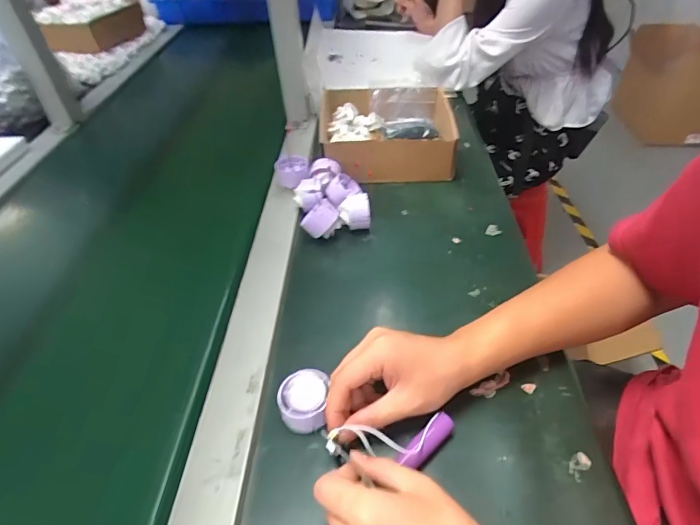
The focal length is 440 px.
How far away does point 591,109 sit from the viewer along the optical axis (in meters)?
0.957

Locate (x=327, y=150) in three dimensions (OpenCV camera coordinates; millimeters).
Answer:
(-30, -162, 640)

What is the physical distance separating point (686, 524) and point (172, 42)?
4.564ft

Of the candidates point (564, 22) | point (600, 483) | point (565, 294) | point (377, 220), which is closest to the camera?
point (600, 483)

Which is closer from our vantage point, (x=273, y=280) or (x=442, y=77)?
(x=273, y=280)

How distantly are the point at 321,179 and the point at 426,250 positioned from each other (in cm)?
18.3

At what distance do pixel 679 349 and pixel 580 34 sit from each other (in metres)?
0.652

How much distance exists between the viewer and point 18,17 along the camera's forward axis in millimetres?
708

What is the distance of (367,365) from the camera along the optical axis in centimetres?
35.7

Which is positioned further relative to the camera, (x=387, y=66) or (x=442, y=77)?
(x=387, y=66)

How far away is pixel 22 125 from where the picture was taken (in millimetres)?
821

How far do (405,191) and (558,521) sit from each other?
452mm

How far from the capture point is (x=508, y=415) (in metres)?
0.389

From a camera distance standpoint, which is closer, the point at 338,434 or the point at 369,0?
the point at 338,434

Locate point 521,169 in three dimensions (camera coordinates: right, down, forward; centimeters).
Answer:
(43.2, -23.4, 107.2)

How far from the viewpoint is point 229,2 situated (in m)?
1.188

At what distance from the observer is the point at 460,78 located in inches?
34.34

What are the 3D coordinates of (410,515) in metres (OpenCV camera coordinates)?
(0.039, 0.161, 0.277)

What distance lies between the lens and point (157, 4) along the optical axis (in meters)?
1.201

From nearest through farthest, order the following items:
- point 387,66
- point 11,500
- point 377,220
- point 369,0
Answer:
point 377,220
point 11,500
point 387,66
point 369,0

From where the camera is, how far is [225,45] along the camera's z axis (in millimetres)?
1259

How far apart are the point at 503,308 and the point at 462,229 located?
0.625ft

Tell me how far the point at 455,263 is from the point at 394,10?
0.918 metres
